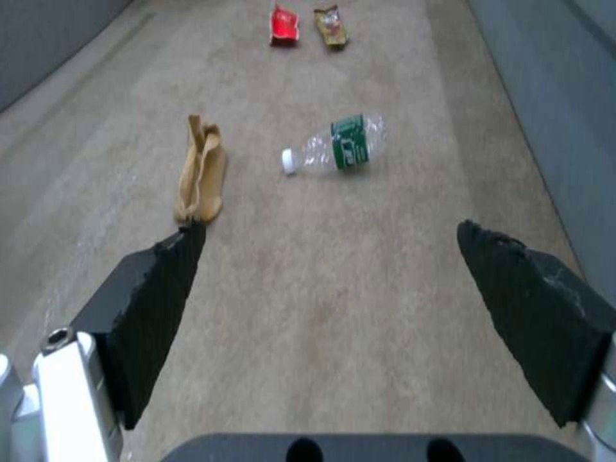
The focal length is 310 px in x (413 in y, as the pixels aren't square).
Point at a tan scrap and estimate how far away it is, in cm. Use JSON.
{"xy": [203, 173], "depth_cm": 53.3}
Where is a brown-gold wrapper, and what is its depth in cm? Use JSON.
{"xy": [330, 26], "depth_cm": 88.4}
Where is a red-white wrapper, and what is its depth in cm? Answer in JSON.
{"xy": [283, 24], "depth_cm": 86.4}
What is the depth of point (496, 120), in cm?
58.4
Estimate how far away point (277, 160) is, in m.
0.59
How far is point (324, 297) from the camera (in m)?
0.41
